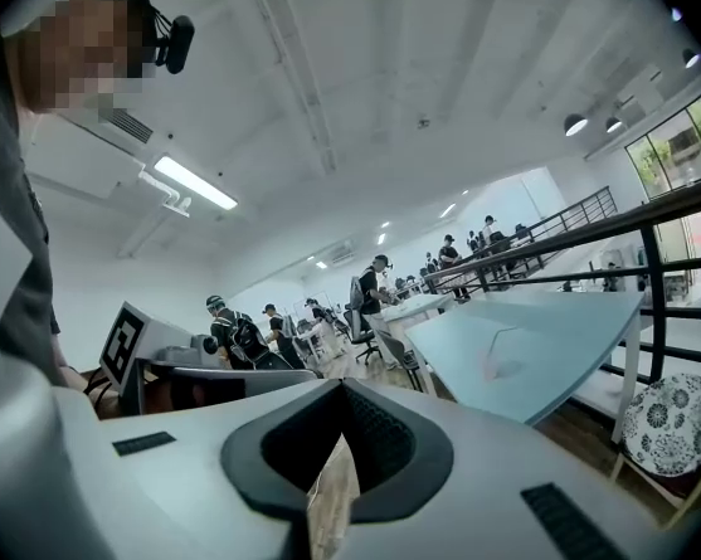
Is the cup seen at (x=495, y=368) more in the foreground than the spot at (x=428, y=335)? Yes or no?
yes
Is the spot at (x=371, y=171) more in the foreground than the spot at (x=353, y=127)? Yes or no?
no
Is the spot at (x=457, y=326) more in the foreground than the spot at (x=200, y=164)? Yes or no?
yes
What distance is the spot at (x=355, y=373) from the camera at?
The spot at (x=355, y=373) sits about 2.97m away.
